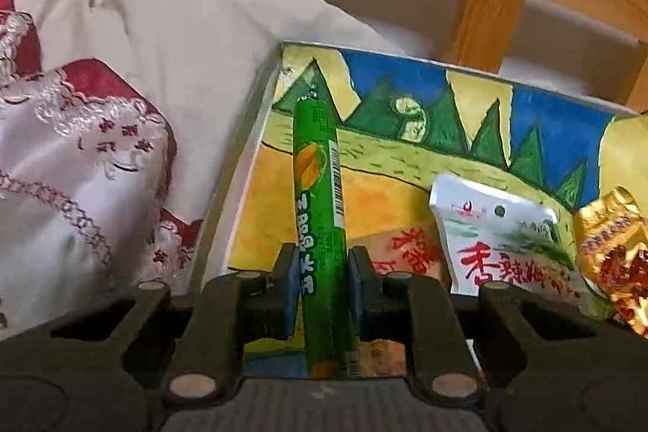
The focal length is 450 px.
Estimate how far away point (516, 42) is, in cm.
34.0
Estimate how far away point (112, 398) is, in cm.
5.1
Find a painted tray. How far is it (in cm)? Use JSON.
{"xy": [550, 122], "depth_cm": 31.1}
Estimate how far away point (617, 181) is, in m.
0.29
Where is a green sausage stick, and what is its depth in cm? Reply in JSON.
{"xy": [320, 212], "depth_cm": 15.5}
